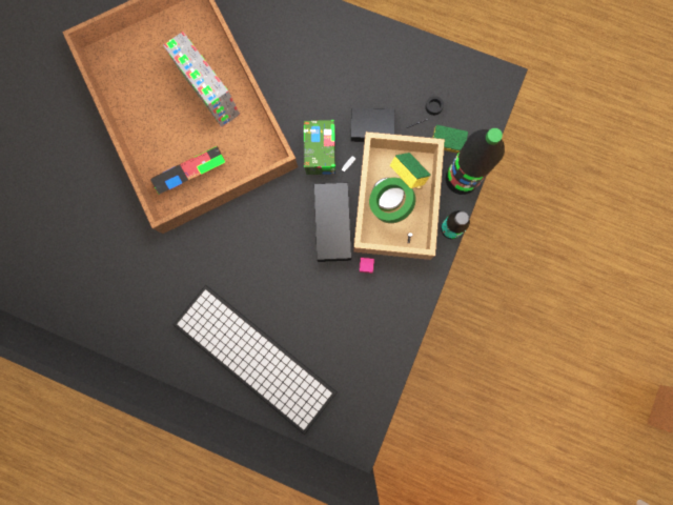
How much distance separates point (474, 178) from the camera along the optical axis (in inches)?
47.96

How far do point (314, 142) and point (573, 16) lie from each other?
68.73 inches

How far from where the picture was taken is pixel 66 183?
54.88 inches

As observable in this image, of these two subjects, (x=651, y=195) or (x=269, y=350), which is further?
(x=651, y=195)

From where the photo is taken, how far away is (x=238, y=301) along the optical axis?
1.34 m

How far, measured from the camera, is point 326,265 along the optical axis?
134.6 cm

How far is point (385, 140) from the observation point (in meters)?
1.32

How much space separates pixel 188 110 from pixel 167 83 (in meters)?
0.10

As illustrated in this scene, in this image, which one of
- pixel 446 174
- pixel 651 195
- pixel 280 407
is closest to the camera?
pixel 280 407

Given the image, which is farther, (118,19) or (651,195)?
(651,195)

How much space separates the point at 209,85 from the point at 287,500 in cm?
163.3

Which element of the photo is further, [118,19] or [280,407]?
[118,19]

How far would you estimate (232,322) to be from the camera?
51.66 inches

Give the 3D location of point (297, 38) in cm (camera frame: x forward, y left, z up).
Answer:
(144.3, 11.0, 59.9)

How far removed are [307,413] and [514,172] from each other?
1510 millimetres

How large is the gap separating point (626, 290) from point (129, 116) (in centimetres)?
202.1

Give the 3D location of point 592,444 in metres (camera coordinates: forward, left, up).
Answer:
(2.091, -1.038, -0.778)

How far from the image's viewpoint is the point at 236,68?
1.43 meters

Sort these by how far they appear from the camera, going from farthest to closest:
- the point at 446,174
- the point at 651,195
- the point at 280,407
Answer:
the point at 651,195 > the point at 446,174 > the point at 280,407

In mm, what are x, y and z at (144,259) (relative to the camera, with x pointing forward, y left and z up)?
(1359, 506, -18)

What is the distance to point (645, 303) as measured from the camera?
7.121ft

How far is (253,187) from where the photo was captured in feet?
4.50

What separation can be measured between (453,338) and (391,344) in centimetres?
93.2
